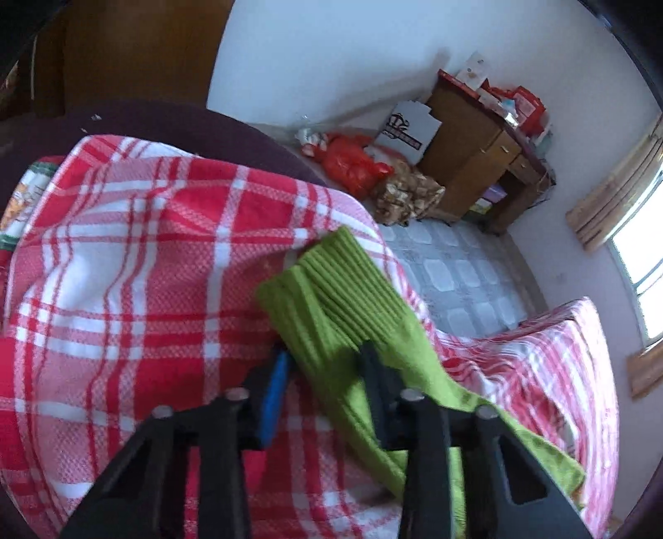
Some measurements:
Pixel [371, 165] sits 113.9 cm from the camera.
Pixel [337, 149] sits 119.3 cm from the camera.
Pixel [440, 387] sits 12.0 cm from the camera.
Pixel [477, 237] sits 159.7 cm from the camera.
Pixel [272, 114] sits 114.5 cm from the camera.
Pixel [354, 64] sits 95.2 cm from the camera.
